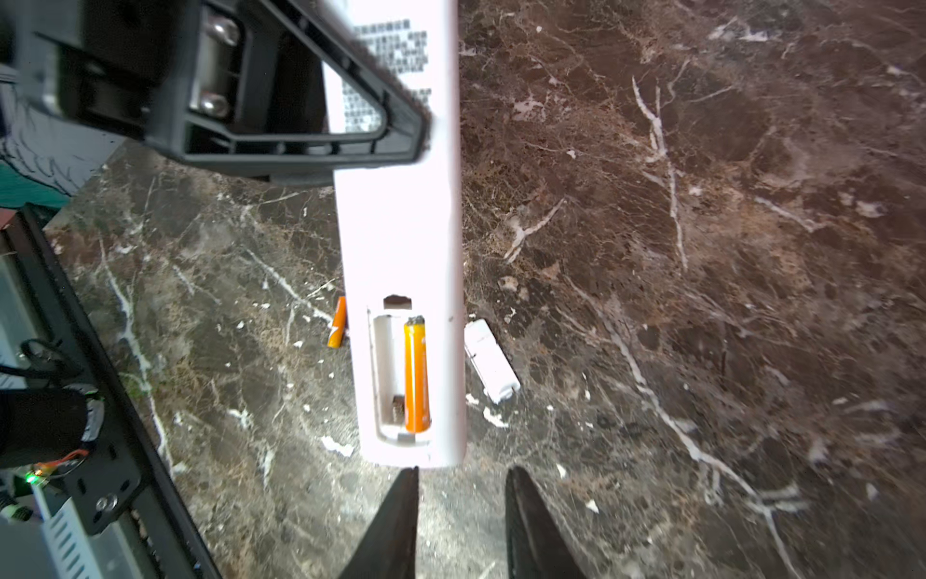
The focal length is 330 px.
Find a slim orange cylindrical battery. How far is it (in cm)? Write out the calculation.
Position in the image: (416, 358)
Opposite edges: (415, 317), (418, 432)
Size in pixels = sqrt((418 - 415)^2 + (432 - 317)^2) = 115 px
Physical size ≈ 4.7 cm
Distance = focal length * physical size / size in pixels = 330 * 4.7 / 115 = 13.5 cm
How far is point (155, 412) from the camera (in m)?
0.319
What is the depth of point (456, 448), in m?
0.140
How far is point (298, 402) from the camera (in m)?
0.290
